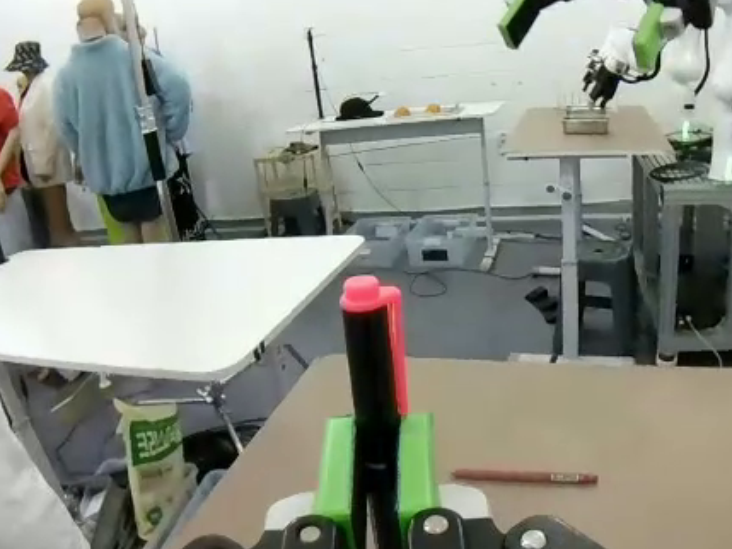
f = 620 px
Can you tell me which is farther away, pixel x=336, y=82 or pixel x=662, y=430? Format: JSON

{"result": "pixel x=336, y=82"}

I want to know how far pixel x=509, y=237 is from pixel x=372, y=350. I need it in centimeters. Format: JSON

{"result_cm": 400}

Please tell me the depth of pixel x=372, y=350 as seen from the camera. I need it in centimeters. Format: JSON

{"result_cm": 14}

